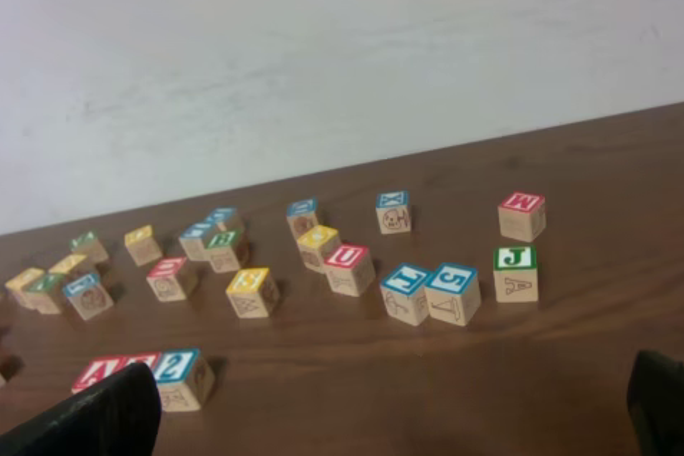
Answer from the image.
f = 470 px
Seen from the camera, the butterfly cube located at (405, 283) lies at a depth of 342 mm.
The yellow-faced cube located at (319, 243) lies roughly 328 mm from the fingertips.
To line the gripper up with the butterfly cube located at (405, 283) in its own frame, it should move 15 mm right and 106 mm down.
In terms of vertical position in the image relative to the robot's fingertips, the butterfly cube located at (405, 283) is further up.
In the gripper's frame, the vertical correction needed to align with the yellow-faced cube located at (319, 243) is 111 mm down.
